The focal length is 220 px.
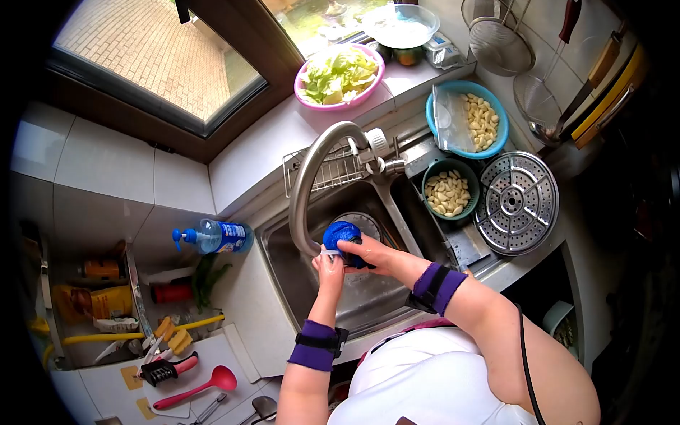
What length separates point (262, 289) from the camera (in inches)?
25.45

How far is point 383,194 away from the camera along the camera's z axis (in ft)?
1.921

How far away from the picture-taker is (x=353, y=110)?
508 millimetres

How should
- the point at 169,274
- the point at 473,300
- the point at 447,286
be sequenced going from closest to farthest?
the point at 473,300
the point at 447,286
the point at 169,274

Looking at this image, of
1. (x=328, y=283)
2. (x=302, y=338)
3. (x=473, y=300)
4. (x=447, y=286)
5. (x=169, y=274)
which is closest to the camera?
(x=473, y=300)

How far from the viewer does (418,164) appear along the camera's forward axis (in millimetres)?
565

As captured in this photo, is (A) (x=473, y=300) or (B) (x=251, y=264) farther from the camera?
(B) (x=251, y=264)

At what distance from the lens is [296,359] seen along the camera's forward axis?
0.350 metres

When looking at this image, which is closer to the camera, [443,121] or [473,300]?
[473,300]

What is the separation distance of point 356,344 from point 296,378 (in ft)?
0.822

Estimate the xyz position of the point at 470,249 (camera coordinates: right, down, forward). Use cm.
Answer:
(34.1, 9.7, 50.3)

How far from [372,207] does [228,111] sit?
581mm

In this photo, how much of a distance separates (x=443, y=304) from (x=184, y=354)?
71.0 centimetres

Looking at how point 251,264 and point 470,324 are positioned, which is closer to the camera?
point 470,324

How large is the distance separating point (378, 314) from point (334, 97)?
62.2cm

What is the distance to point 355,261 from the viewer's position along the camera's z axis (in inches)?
17.95

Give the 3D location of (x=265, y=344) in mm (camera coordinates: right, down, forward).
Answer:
(-261, 454, 634)

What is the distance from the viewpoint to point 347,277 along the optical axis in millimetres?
784

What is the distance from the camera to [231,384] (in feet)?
1.473

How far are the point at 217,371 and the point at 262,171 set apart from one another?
0.620 meters

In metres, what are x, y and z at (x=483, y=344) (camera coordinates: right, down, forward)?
(0.209, 0.194, 0.231)

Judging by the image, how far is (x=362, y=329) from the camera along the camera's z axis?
54.4 centimetres

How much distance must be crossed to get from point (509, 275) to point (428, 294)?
282 mm
